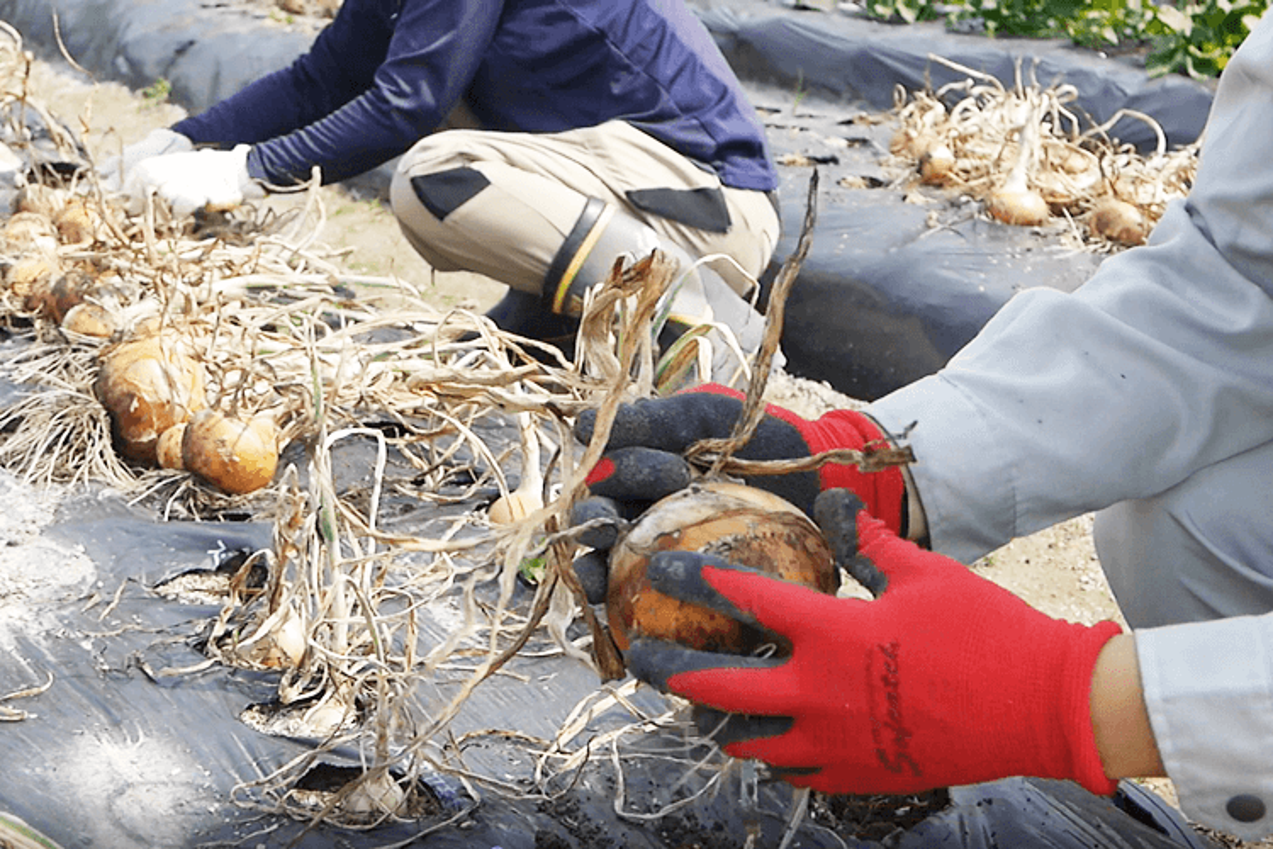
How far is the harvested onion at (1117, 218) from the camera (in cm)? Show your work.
Opposite edges: (1089, 212), (1147, 233)
Actual span ≈ 16.3 cm
Span in the image = sqrt((1147 - 1089)^2 + (233 - 212)^2) = 62 px
Focal length ≈ 1250 px
Depth = focal length * actual span / span in the image = 1250 * 16.3 / 62 = 328.6 cm
